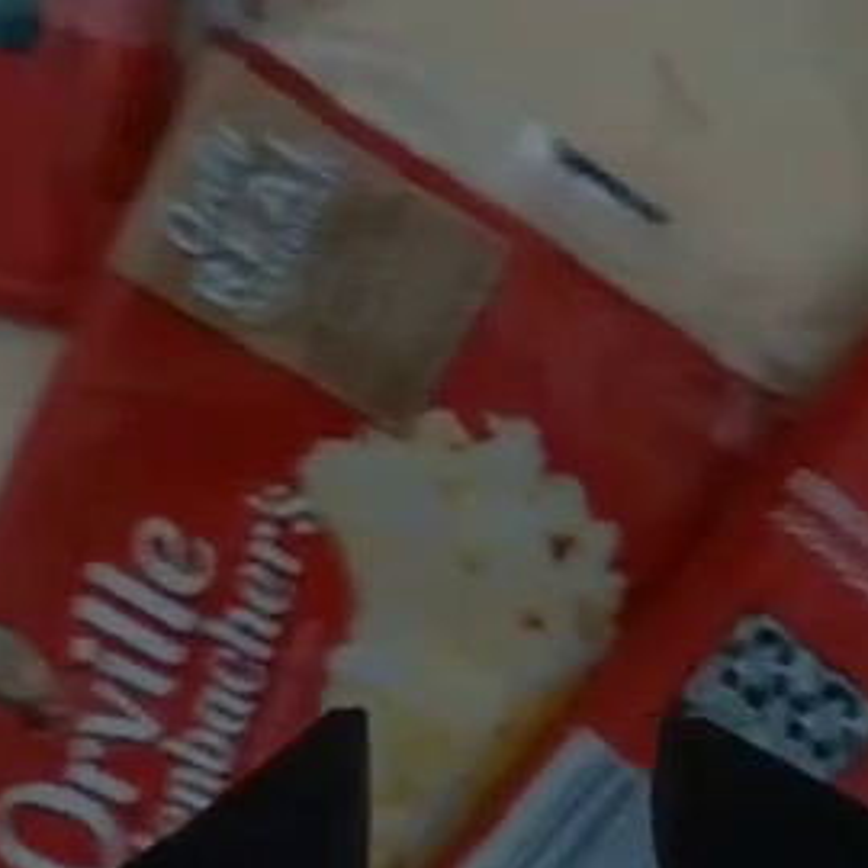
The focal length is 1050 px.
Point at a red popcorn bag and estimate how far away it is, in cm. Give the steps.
Location: (384, 448)
Opposite edges: (14, 470), (537, 724)
Size in the image = √((537 − 14)² + (724 − 470)²) = 581 px
True size ≈ 8.3 cm
Depth = focal length × true size ÷ size in the image = 1050 × 8.3 ÷ 581 = 15.0 cm
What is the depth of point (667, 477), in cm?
15.2
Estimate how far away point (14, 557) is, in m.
0.144
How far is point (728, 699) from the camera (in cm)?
15.3
